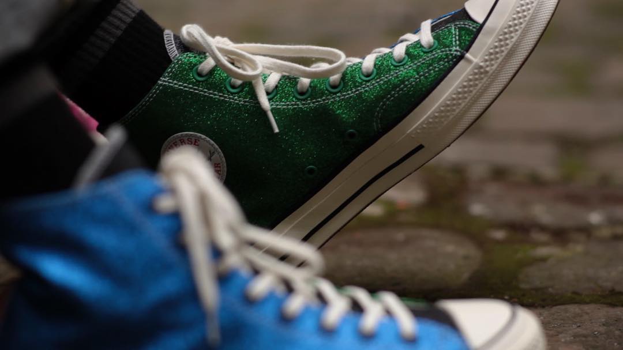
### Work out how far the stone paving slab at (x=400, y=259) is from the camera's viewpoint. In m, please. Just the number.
0.717

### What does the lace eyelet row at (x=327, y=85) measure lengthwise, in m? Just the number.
0.153

